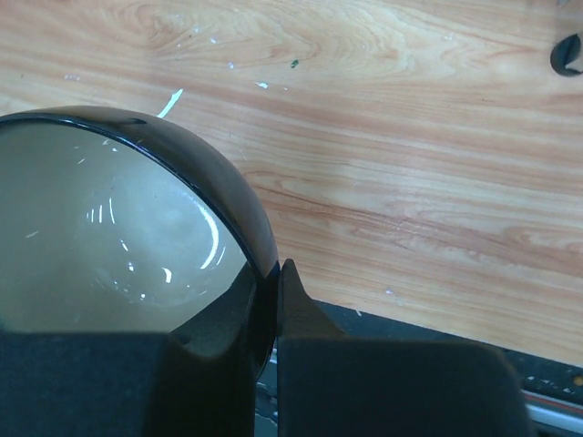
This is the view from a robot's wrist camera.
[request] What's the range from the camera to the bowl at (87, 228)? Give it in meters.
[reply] 0.17
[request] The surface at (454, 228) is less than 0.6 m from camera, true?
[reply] yes
